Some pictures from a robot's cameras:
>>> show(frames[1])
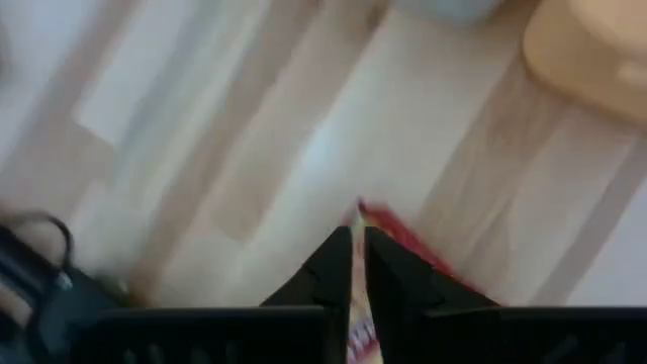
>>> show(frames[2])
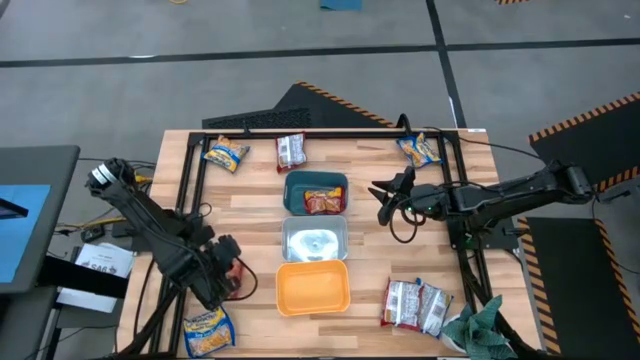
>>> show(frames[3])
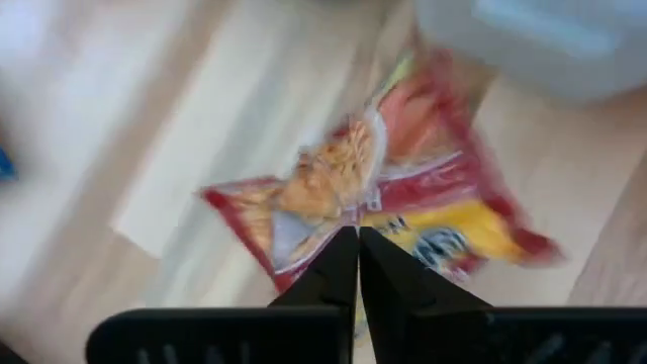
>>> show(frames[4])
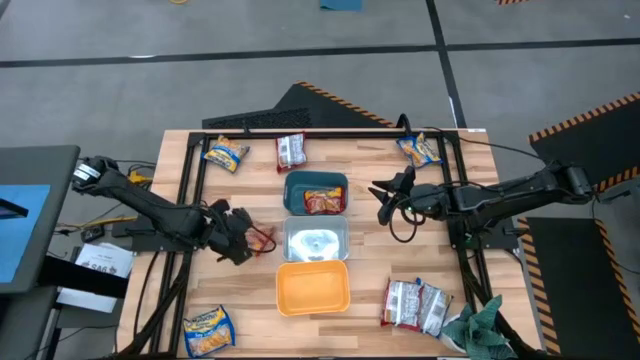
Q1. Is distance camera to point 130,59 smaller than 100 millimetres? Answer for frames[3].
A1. no

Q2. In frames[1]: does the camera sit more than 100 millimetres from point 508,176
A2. yes

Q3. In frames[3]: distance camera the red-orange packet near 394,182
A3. That's 215 millimetres.

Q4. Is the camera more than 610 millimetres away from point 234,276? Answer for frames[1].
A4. no

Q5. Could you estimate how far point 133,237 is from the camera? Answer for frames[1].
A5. Depth: 267 millimetres.

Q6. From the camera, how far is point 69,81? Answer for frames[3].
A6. Maybe 259 millimetres.

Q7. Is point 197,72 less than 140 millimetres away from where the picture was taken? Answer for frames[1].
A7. no

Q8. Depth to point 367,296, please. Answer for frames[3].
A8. It's roughly 91 millimetres from the lens.

